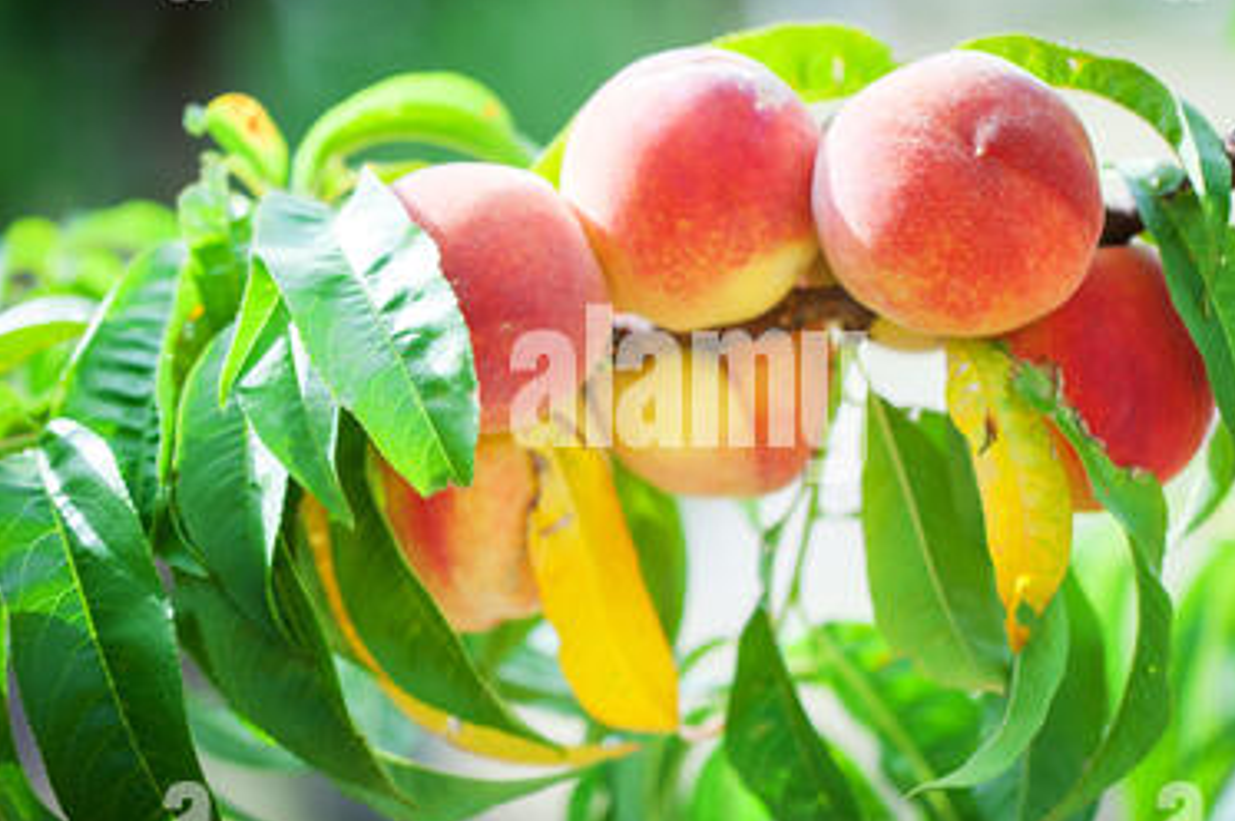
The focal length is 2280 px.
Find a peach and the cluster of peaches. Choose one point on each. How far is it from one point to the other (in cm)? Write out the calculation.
Peach: pixel (958, 196), depth ≈ 54.5 cm
Cluster of peaches: pixel (779, 223), depth ≈ 56.3 cm
Gap across the image ≈ 4.2 cm
Depth gap = 56.3 - 54.5 = 1.8 cm
Total distance = √(gap across the image² + depth gap²) = √(4.2² + 1.8²) = 4.6 cm
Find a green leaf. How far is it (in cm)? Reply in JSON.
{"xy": [97, 660], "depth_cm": 53.4}
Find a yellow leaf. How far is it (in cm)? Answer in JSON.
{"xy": [422, 710], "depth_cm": 59.5}
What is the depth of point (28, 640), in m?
0.536
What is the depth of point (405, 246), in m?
0.532
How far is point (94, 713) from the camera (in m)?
0.531
